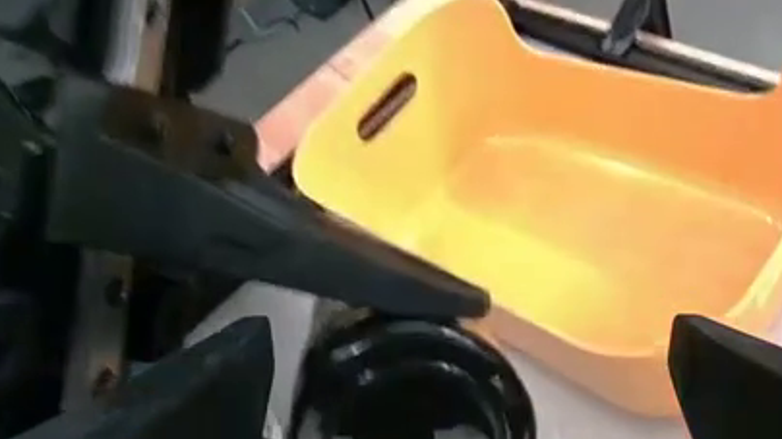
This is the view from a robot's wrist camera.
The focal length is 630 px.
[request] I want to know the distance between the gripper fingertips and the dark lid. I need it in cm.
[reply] Approx. 2 cm
